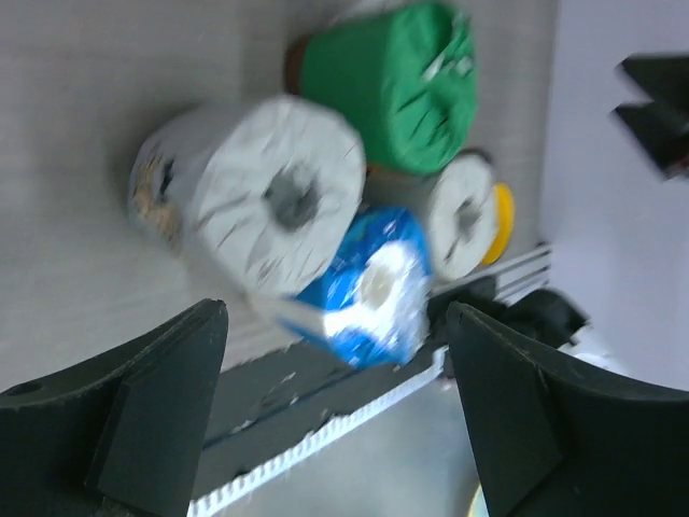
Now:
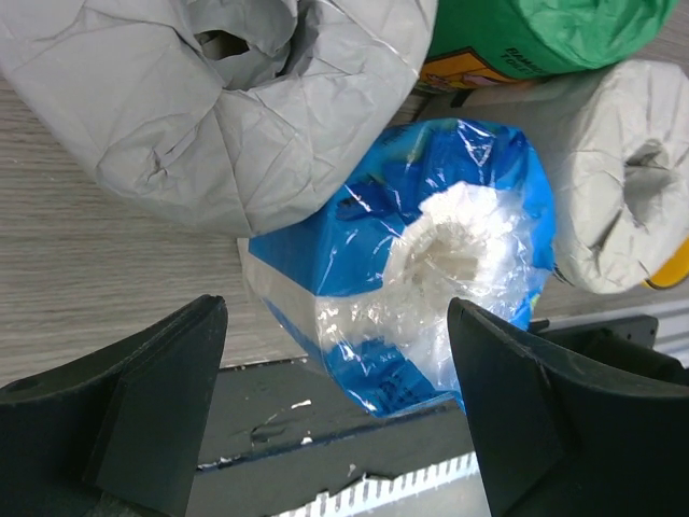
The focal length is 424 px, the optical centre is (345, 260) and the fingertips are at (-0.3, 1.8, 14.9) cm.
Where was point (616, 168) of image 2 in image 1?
[452, 218]
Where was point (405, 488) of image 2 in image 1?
[357, 419]
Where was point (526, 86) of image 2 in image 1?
[402, 174]
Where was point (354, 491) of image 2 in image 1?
[327, 427]
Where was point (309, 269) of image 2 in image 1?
[319, 301]
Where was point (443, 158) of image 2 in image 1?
[374, 235]
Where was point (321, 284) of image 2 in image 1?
[326, 307]
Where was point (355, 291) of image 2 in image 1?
[343, 307]
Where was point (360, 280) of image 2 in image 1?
[345, 301]
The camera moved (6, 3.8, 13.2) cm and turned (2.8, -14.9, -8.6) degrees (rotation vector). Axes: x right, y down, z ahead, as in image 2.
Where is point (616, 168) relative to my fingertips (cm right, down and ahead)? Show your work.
Match in image 1: (452, 218)
Lens distortion: small
Corrected for the turn = (452, 218) rotated by (-2.8, 14.9, 8.6) degrees = (584, 263)
Disparity in y = 263 − 168 = 95 px
Pixels from centre = 263 − 260 = 3 px
Depth = (focal length × move down − pixels from centre × move ahead) / disparity = (424 × 3.8 − 3 × 13.2) / 95 = (1611.2 − 39.6) / 95 = 1571.6 / 95 = 16.5 cm
Right of the camera ≈ 10.7 cm
Down from the camera ≈ -3.6 cm
From the fingertips = (right, down, depth) − fingertips = (10.7, -3.6, 16.5) − (-0.3, 1.8, 14.9) = (11.0, -5.4, 1.6) cm
Between the fingers? no
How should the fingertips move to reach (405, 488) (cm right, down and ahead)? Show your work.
Match in image 1: (357, 419)
Lens distortion: small
Corrected for the turn = (357, 419) rotated by (-2.8, 14.9, 8.6) degrees = (444, 458)
Disparity in x = 444 − 405 = 39 px
Pixels from centre = 444 − 345 = 99 px
Depth = (focal length × move right − pixels from centre × move ahead) / disparity = (424 × 6 − 99 × 13.2) / 39 = (2544 − 1306.8) / 39 = 1237.2 / 39 = 31.7 cm
Right of the camera ≈ 4.5 cm
Down from the camera ≈ 17.2 cm
From the fingertips = (right, down, depth) − fingertips = (4.5, 17.2, 31.7) − (-0.3, 1.8, 14.9) = (4.8, 15.4, 16.8) cm
Between the fingers? no
